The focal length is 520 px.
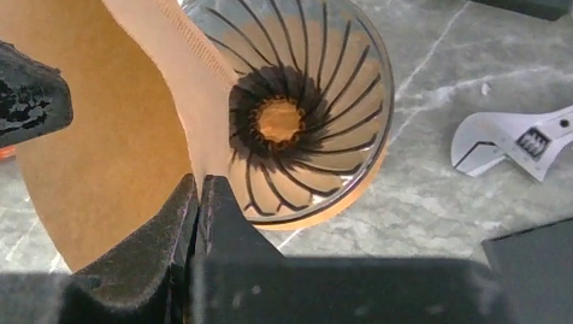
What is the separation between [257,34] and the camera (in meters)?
0.253

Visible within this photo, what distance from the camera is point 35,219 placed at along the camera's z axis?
441 millimetres

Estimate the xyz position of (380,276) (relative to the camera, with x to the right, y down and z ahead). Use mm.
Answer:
(6, 7, 35)

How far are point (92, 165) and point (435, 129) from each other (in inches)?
12.70

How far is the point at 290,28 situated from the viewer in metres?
0.250

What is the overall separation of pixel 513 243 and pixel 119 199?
320mm

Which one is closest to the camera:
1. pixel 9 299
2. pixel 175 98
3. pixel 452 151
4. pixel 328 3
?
pixel 9 299

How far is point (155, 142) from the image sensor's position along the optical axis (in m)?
0.149

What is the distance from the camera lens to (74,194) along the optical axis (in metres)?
0.151

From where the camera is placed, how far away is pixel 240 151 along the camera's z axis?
0.939 ft

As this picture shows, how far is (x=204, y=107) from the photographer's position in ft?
0.490

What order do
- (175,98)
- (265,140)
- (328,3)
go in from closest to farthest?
1. (175,98)
2. (328,3)
3. (265,140)

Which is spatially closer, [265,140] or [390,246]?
[265,140]

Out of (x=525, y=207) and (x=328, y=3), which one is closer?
(x=328, y=3)

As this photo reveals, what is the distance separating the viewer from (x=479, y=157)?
0.404m

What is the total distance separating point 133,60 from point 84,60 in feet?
0.047

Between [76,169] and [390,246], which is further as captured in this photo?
[390,246]

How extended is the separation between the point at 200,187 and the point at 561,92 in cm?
37.2

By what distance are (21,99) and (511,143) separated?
0.369 meters

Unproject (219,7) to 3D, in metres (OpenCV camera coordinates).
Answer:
(-0.031, -0.071, 0.235)

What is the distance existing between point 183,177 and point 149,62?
3.5 cm

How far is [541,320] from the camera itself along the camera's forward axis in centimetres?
38.6

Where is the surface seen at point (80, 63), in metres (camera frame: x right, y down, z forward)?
(-0.060, -0.028, 0.143)
